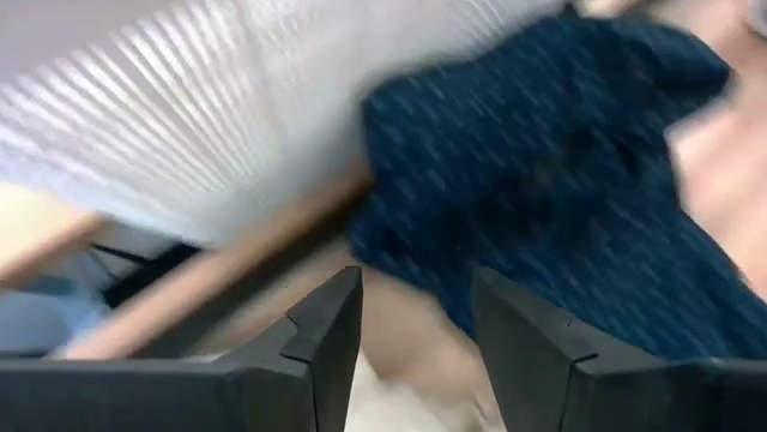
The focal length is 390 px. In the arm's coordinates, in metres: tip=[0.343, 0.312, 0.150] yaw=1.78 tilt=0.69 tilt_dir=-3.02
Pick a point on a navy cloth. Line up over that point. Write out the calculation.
Navy cloth: at (525, 187)
Spot straight below the gripper: (385, 326)
Offset right in the image ≈ 0.087 m
Offset up in the image ≈ 0.084 m
Image right, in the arm's axes = (cos(yaw), sin(yaw)) = (cos(1.78), sin(1.78)) = (-0.208, 0.978)
Image up, in the arm's axes = (-sin(yaw), cos(yaw)) = (-0.978, -0.208)
Move = offset right × image right + offset up × image up = 0.087 × (-0.208, 0.978) + 0.084 × (-0.978, -0.208) = (-0.100, 0.068) m
New position = tip + move = (0.343, 0.312) + (-0.100, 0.068) = (0.243, 0.380) m
Length of the move = √((-0.100)² + 0.068²) = 0.121 m
Lined up before moving (within 0.02 m)? 0.121 ≥ 0.02, so no
